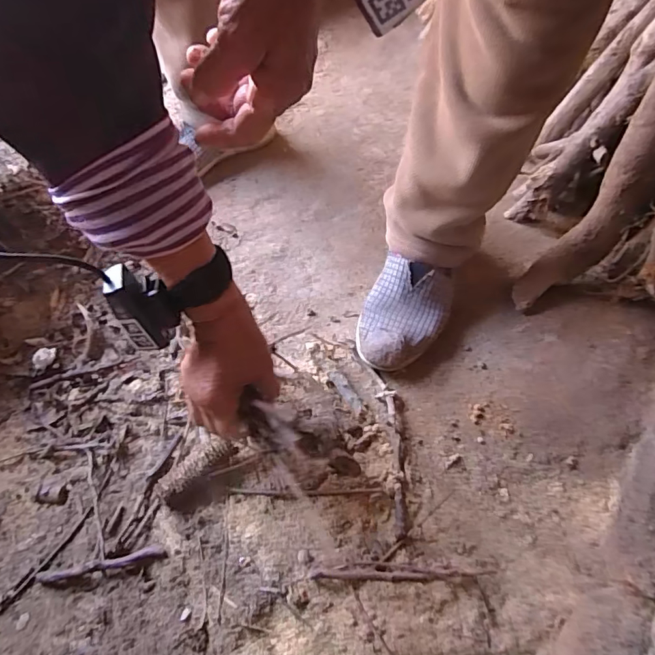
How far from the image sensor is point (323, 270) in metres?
0.619

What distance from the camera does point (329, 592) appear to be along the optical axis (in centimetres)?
40.6

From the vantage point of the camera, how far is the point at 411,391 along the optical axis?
515 millimetres

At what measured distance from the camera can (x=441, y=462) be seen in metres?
0.466

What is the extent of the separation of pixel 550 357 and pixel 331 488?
0.278 meters

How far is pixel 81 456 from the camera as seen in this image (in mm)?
482

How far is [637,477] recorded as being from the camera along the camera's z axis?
435 mm

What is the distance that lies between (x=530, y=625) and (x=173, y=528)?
30.9 cm

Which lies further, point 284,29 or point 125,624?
point 125,624

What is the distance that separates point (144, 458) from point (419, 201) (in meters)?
0.375

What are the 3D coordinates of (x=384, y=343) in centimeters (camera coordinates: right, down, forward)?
(6.0, 1.7, 51.1)

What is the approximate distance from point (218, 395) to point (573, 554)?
0.327 metres

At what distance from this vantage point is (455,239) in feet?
1.729

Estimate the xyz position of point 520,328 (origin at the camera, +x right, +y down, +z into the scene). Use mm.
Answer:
(220, 1, 553)

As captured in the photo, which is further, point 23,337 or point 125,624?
point 23,337

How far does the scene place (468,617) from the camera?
1.272 feet

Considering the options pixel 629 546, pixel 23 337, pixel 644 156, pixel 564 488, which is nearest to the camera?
pixel 629 546

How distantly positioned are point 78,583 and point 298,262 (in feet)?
1.347

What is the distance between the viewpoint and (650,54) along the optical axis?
540 millimetres

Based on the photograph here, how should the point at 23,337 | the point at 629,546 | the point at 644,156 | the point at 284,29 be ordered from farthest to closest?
the point at 23,337 → the point at 644,156 → the point at 629,546 → the point at 284,29

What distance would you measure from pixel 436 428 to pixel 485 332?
134mm

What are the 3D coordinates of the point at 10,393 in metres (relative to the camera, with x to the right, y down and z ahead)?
(-0.352, 0.073, 0.537)
